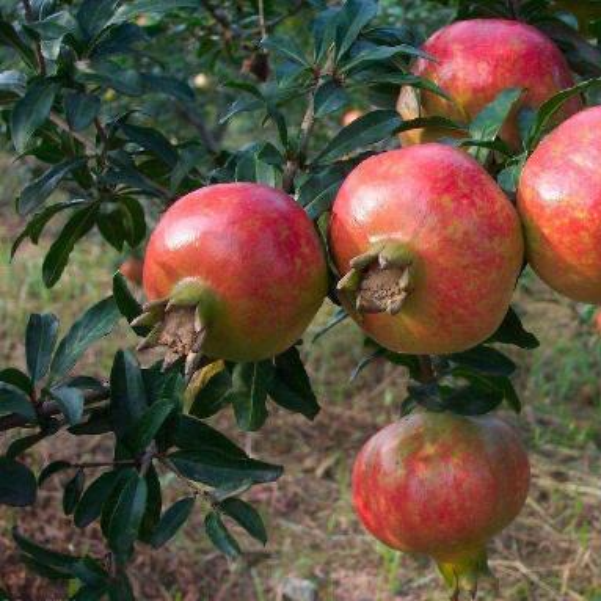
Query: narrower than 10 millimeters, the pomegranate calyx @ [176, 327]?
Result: nope
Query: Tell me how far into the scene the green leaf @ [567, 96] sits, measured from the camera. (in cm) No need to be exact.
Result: 71
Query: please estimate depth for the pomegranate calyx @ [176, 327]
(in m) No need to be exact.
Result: 0.65
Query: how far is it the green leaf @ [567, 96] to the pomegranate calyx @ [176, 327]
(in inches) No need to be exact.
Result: 9
